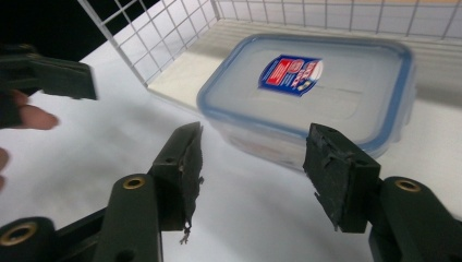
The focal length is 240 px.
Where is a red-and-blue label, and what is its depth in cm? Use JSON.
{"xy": [291, 74], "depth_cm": 15.6}
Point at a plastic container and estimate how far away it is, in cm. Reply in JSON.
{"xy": [355, 97], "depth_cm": 13.0}
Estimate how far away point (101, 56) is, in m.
0.430
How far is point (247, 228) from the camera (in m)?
0.168
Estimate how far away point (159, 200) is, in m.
0.070
